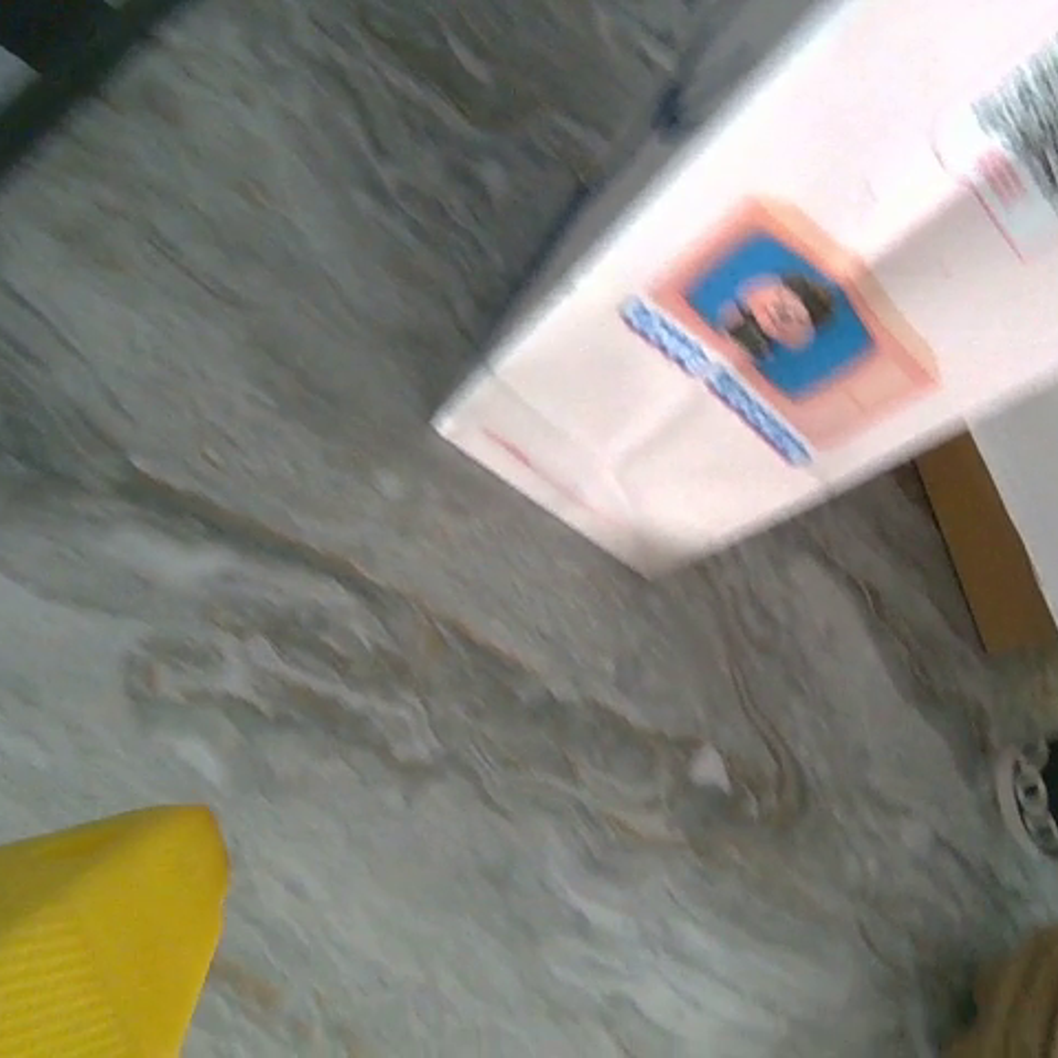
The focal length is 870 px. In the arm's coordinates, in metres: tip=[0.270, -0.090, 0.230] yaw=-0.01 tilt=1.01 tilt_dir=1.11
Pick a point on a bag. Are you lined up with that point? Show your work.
Bag: at (854, 265)
Going straight down, the gripper lands at: (234, 891)
Offset right in the picture ≈ 0.095 m
Offset up in the picture ≈ 0.158 m
Picture right, in the arm's axes = (cos(yaw), sin(yaw)) = (cos(-0.01), sin(-0.01)) = (1.000, -0.010)
Picture up, in the arm's axes = (-sin(yaw), cos(yaw)) = (0.010, 1.000)
Move = offset right × picture right + offset up × picture up = 0.095 × (1.000, -0.010) + 0.158 × (0.010, 1.000) = (0.097, 0.157) m
New position = tip + move = (0.270, -0.090) + (0.097, 0.157) = (0.367, 0.067) m
Length of the move = √(0.097² + 0.157²) = 0.185 m
Lined up (within 0.02 m)? 0.185 ≥ 0.02, so no
